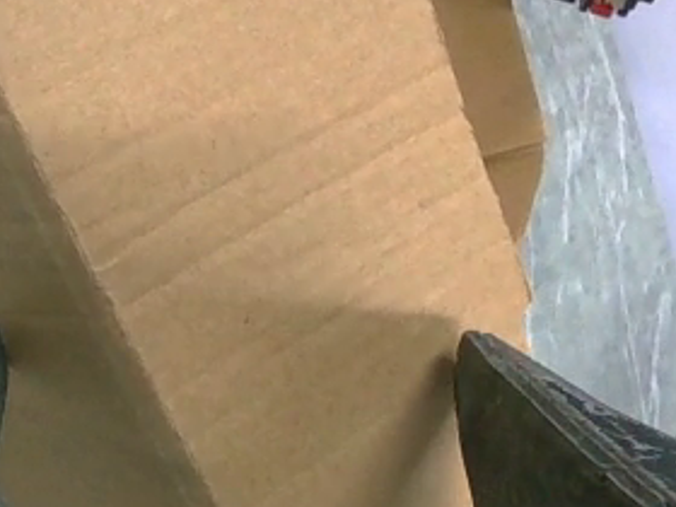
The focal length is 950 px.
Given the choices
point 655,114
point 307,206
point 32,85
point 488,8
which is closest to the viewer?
point 32,85

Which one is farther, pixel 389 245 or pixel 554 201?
pixel 554 201

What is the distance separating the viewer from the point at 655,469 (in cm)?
9.1

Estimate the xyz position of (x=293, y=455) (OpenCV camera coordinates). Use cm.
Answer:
(-0.7, 3.0, 14.4)

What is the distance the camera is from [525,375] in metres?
0.125

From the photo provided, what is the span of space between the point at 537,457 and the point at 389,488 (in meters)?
0.049

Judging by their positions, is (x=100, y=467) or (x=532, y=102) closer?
(x=100, y=467)

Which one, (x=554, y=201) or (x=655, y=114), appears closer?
(x=554, y=201)

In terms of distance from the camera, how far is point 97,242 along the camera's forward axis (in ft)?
0.391

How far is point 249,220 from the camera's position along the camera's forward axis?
0.131m

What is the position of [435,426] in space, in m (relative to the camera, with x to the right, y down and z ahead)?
(0.016, 0.028, 0.158)

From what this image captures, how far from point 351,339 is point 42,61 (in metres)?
0.062

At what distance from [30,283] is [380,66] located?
2.30 inches

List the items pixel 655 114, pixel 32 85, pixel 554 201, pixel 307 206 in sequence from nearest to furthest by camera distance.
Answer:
pixel 32 85
pixel 307 206
pixel 554 201
pixel 655 114

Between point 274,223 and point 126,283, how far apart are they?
23mm

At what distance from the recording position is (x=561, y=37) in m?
0.622

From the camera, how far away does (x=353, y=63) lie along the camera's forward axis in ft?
0.437

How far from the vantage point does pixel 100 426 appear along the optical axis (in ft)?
0.467

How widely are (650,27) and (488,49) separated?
16.47 inches

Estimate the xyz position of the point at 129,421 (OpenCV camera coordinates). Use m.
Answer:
(-0.030, 0.024, 0.135)

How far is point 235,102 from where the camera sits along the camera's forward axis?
126 millimetres

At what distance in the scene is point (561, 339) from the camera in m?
0.516
